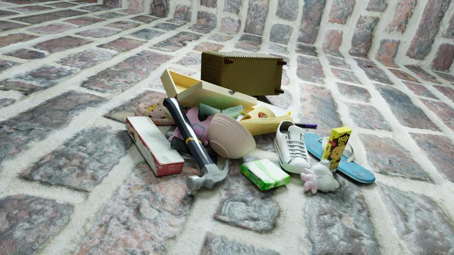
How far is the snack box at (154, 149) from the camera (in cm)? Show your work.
Edges: (136, 116), (173, 174)
True span across the view: about 19.5 cm
Apparent span = sqrt((173 - 136)^2 + (174 - 116)^2) = 69 px
Focal length: about 330 px
Distance = focal length * true span / apparent span = 330 * 19.5 / 69 = 93.3 cm
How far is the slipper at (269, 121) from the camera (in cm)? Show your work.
Edges: (252, 135), (287, 114)
True span across the view: about 14.0 cm
Apparent span = sqrt((287 - 252)^2 + (135 - 114)^2) = 41 px
Distance = focal length * true span / apparent span = 330 * 14.0 / 41 = 112.7 cm
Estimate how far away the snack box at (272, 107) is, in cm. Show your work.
Edges: (243, 110), (290, 112)
True span across the view: about 18.4 cm
Apparent span = sqrt((290 - 243)^2 + (112 - 110)^2) = 47 px
Distance = focal length * true span / apparent span = 330 * 18.4 / 47 = 129.2 cm
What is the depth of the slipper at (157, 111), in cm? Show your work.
Edges: (134, 111), (169, 111)
True span across the view: about 11.7 cm
Apparent span = 169 - 134 = 35 px
Distance = focal length * true span / apparent span = 330 * 11.7 / 35 = 110.3 cm
